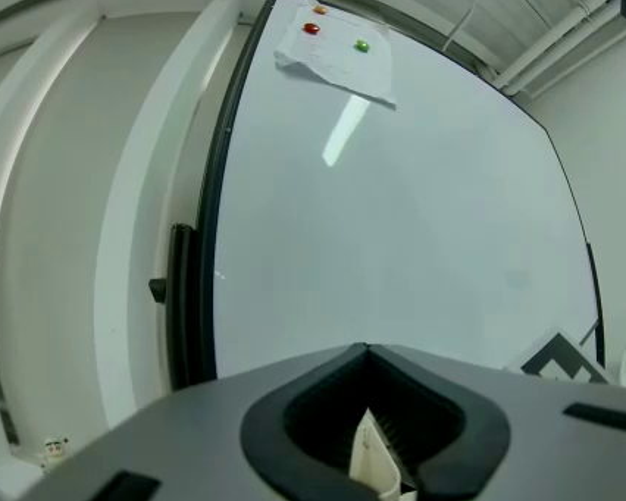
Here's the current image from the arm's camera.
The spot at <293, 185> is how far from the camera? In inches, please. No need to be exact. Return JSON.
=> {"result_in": 10}
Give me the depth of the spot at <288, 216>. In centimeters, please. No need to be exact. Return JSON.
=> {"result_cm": 24}
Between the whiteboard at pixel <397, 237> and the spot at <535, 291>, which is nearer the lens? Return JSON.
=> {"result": "whiteboard at pixel <397, 237>"}
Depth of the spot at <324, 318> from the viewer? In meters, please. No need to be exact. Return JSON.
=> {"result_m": 0.22}
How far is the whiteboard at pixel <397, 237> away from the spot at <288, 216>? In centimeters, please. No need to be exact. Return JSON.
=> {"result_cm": 13}
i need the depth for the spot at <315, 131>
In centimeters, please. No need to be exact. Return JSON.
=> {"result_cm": 27}
